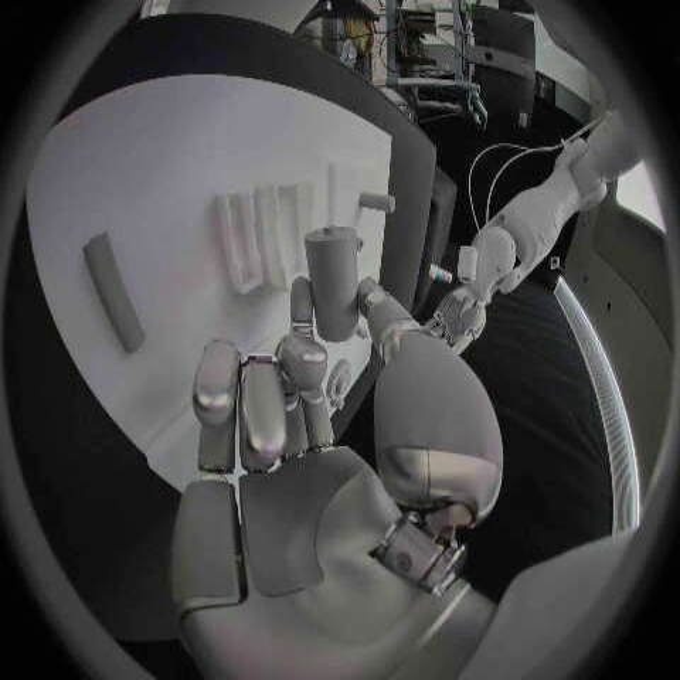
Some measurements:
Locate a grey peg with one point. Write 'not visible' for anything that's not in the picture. [332, 281]
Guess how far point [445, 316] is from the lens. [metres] 0.334 m.
